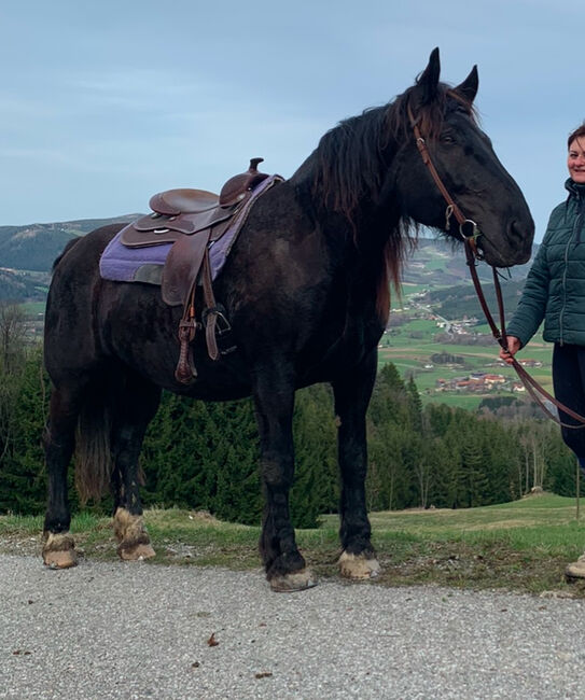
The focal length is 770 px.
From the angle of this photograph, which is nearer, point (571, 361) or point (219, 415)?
point (571, 361)

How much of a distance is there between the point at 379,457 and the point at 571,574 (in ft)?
195

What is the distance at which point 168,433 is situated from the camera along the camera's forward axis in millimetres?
34031

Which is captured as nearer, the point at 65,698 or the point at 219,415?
the point at 65,698

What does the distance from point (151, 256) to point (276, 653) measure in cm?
325

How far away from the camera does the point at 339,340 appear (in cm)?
536

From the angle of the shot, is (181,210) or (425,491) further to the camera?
(425,491)

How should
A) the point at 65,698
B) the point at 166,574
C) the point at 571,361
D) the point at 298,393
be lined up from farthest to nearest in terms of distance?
1. the point at 298,393
2. the point at 166,574
3. the point at 571,361
4. the point at 65,698

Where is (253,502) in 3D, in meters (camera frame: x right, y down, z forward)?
(-1.83, 7.20, 36.12)

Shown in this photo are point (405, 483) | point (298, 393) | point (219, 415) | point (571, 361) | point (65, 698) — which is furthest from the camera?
point (405, 483)

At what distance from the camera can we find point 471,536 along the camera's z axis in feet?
23.2

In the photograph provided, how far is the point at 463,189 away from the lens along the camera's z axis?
4.76 metres

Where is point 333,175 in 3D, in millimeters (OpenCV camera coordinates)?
(281, -1202, 5254)

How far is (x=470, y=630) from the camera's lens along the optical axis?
4.41 metres

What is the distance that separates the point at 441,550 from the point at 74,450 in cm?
345

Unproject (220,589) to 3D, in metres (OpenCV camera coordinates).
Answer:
(-0.53, 1.76, 5.62)

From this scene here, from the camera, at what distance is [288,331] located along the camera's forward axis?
207 inches

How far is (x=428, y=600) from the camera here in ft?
16.4

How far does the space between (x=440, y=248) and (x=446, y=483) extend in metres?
69.4

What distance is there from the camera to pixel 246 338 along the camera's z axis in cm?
542

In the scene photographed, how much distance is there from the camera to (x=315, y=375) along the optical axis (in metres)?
5.61

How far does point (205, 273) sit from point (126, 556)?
2.83 m

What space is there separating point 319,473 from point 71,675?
45.1 m
